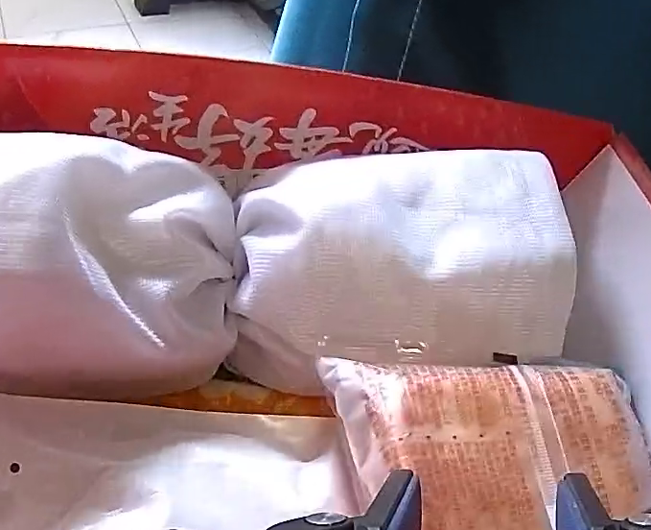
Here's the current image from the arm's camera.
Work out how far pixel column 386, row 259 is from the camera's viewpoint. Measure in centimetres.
22.0 centimetres from the camera.

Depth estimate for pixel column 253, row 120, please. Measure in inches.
Approximately 10.3 inches.

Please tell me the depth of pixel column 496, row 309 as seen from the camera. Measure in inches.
8.6 inches or so.

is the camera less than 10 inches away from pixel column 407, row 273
yes

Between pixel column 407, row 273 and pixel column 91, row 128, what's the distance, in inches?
roughly 5.1 inches

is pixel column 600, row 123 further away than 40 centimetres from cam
no

